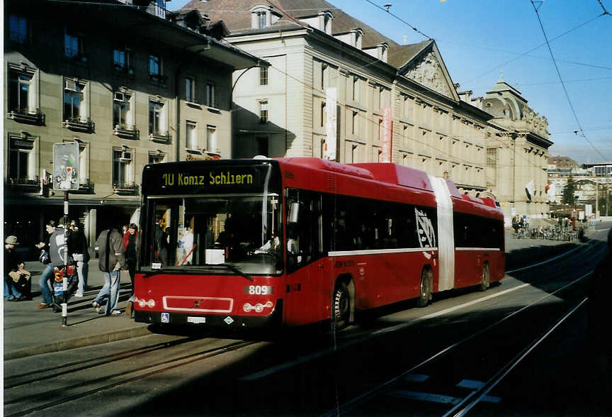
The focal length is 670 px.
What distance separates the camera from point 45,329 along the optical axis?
10.8 metres

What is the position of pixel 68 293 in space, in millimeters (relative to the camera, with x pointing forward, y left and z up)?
(12594, 4470, -1592)

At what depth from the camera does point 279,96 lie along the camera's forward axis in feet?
123

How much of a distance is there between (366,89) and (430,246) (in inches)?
957

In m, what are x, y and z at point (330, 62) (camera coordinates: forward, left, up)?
(31.77, -1.16, 6.94)

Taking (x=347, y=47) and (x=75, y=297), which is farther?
(x=347, y=47)

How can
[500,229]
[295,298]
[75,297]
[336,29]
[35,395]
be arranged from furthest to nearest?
[336,29], [500,229], [75,297], [295,298], [35,395]

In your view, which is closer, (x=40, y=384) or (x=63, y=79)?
(x=40, y=384)

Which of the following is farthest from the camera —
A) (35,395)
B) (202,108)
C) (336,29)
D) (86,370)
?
(202,108)

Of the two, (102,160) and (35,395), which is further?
(102,160)

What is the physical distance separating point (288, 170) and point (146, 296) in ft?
9.47

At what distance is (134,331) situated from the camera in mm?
11195

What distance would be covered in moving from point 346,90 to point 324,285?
72.7ft

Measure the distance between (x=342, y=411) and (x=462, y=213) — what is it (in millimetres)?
13734

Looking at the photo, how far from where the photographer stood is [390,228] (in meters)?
14.1

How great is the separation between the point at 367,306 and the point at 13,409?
7607 millimetres

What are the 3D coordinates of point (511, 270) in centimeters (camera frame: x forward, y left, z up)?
(3488, -1072, -323)

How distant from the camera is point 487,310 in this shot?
1548 centimetres

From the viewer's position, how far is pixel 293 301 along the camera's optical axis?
9984 millimetres

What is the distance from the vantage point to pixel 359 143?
3625 centimetres

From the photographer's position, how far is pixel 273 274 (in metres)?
9.56

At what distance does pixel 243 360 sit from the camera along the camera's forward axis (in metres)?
9.07

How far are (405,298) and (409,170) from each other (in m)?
2.98
